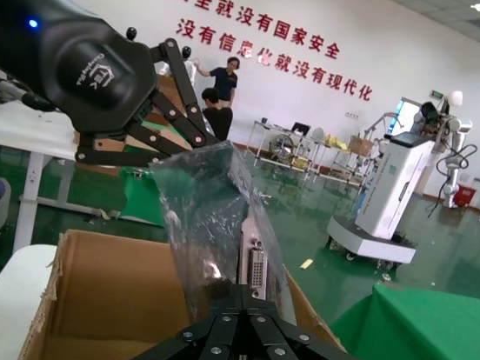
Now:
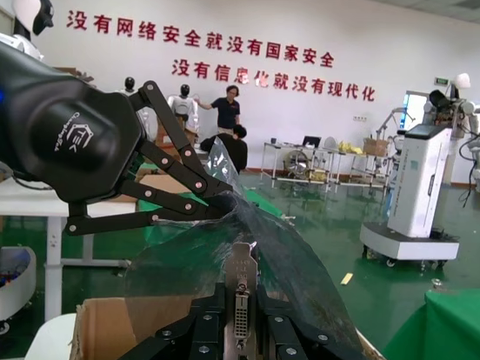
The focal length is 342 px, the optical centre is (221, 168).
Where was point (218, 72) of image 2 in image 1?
[223, 41]
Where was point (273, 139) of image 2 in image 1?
[264, 119]
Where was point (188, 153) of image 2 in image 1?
[194, 110]
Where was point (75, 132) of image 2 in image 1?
[97, 71]
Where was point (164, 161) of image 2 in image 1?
[172, 113]
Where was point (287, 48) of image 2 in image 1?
[296, 30]
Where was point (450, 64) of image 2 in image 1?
[448, 80]
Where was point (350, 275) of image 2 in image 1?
[311, 261]
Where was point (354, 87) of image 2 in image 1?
[353, 83]
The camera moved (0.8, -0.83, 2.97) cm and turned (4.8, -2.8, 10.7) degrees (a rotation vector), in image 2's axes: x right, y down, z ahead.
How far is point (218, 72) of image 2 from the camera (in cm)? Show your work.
In image 1: (223, 41)
Lens distortion: small
Corrected for the turn = (223, 41) rotated by (-4.8, 2.8, -10.7) degrees = (219, 73)
Disparity in x = 219 − 218 = 1 px, too small to triangulate
Depth ≈ 559.5 cm
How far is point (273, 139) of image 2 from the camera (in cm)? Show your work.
In image 1: (264, 119)
Lens distortion: small
Corrected for the turn = (264, 119) rotated by (-4.8, 2.8, -10.7) degrees = (273, 139)
Disparity in x = 273 − 273 = 0 px, too small to triangulate
Depth ≈ 585.7 cm
